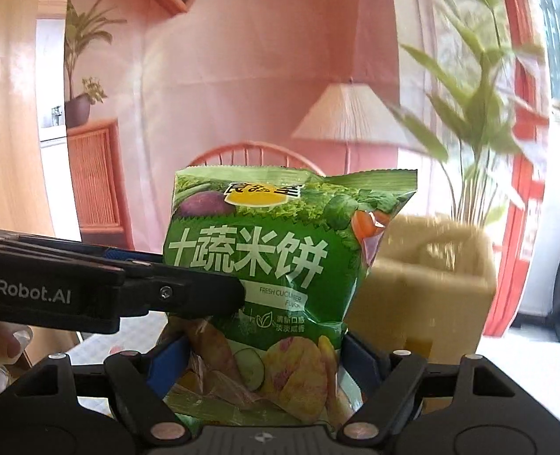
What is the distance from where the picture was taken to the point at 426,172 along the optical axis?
644mm

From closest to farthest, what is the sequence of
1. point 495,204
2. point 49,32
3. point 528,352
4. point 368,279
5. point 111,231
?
point 368,279
point 528,352
point 495,204
point 111,231
point 49,32

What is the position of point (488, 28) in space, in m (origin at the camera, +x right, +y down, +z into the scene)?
(0.457, -0.448, 0.517)

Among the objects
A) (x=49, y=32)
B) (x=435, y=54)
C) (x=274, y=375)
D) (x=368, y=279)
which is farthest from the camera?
(x=49, y=32)

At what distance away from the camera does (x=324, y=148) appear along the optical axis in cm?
67.1

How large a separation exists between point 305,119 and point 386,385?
2.119 feet

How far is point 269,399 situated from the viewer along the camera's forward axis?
0.112 m

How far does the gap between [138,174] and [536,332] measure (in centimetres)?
178.7

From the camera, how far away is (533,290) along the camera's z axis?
133.4cm

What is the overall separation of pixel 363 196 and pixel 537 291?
5.877ft

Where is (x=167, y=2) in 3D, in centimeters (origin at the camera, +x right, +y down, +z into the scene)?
(-25.8, -55.3, 62.8)

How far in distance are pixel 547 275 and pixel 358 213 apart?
5.823 ft

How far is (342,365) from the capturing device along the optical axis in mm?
120

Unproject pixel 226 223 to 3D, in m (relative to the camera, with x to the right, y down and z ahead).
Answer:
(-0.022, -0.002, 0.138)

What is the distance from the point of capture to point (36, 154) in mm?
989

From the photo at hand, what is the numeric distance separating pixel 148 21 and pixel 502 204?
93.0 centimetres

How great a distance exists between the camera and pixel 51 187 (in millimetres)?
1064

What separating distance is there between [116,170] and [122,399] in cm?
83.1

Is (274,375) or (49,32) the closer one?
(274,375)

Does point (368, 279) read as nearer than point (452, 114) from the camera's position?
Yes

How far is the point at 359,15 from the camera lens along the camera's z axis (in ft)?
1.876

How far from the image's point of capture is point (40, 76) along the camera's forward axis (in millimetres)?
951

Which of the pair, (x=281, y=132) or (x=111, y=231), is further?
(x=111, y=231)
